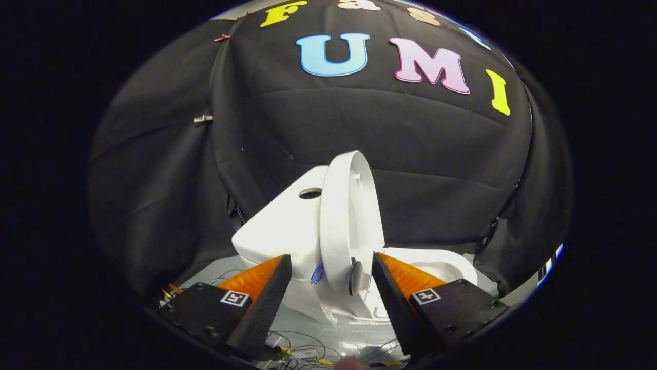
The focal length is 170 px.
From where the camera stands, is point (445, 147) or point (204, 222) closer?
point (445, 147)

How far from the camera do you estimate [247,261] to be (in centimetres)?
21.3

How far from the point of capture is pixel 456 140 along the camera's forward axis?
553 millimetres

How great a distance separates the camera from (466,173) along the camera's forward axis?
0.616 meters

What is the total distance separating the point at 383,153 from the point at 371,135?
99mm

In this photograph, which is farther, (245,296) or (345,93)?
(345,93)

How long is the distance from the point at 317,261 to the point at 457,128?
77.1 cm

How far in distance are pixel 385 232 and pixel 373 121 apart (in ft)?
2.083

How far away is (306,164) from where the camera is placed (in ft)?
2.414

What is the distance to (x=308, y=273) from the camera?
0.593ft

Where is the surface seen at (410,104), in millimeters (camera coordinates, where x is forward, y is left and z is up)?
(529, -311, 400)

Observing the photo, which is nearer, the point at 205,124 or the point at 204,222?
the point at 205,124

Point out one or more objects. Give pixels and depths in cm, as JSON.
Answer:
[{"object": "white ceramic tank", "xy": [288, 226], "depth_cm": 22.3}]

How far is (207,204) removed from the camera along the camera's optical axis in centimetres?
75.0

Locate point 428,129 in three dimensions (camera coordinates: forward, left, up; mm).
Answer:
(565, -392, 295)

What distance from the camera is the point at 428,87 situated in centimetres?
46.8

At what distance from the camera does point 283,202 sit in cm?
28.8

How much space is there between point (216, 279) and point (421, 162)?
4.316 ft
